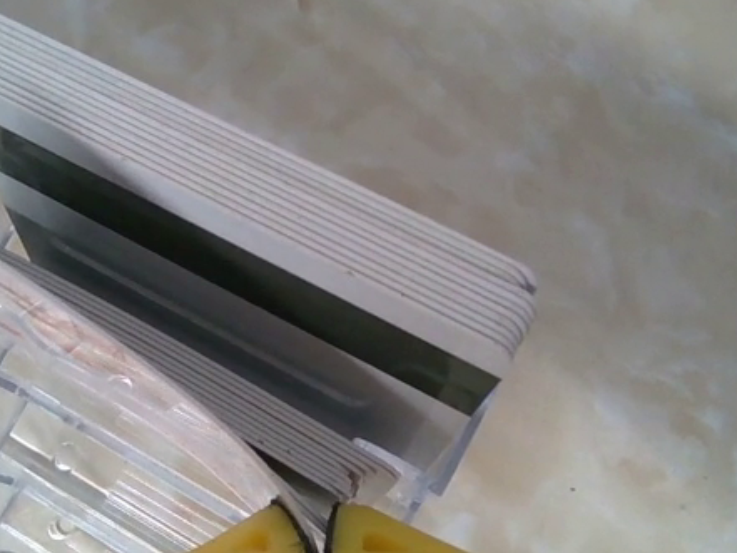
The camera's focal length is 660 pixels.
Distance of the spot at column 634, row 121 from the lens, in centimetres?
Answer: 21 centimetres.
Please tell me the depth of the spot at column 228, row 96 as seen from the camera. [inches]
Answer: 8 inches.
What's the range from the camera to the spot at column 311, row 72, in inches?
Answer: 8 inches.
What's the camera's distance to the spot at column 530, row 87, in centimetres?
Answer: 21 centimetres.
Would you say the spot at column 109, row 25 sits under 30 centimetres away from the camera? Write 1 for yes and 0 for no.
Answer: 1
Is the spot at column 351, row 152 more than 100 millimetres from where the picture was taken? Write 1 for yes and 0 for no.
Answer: 1
